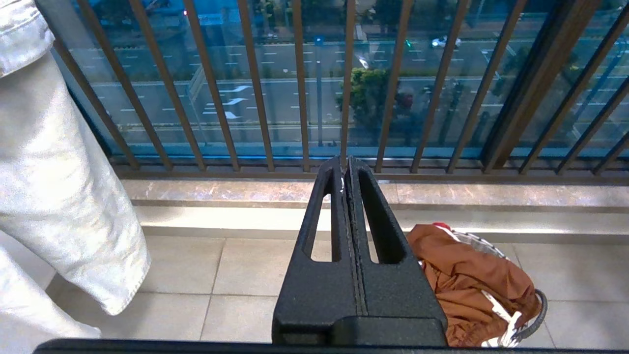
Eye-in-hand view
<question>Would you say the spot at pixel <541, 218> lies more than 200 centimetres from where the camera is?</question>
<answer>No.</answer>
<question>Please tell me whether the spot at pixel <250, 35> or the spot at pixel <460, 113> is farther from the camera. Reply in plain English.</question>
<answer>That would be the spot at pixel <460, 113>.</answer>
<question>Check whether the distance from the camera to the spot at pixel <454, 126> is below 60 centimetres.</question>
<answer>No.</answer>
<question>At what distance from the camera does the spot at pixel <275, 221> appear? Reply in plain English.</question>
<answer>The depth is 131.3 centimetres.</answer>
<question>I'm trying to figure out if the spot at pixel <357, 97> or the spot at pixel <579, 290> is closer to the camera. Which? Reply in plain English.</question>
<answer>Should be the spot at pixel <357, 97>.</answer>
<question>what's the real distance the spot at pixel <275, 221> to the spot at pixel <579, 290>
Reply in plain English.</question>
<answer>They're about 118.8 centimetres apart.</answer>
